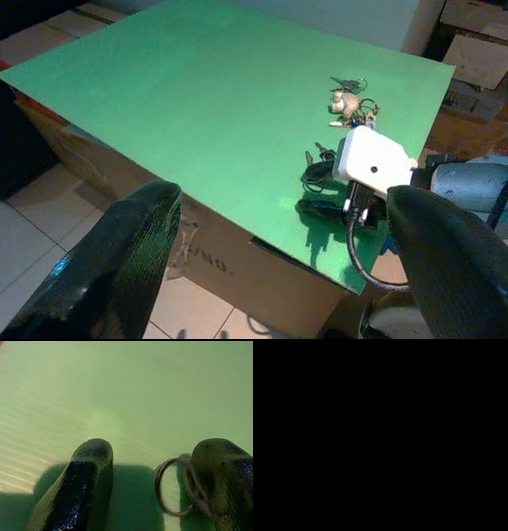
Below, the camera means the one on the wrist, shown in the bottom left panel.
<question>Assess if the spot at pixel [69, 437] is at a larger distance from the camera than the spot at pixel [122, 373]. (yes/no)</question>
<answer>No</answer>
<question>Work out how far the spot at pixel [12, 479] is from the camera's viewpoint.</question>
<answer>About 9.8 cm from the camera.</answer>
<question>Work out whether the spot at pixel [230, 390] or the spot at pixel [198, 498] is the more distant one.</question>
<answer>The spot at pixel [230, 390] is further away.</answer>
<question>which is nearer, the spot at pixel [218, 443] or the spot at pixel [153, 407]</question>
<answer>The spot at pixel [218, 443] sits closer.</answer>
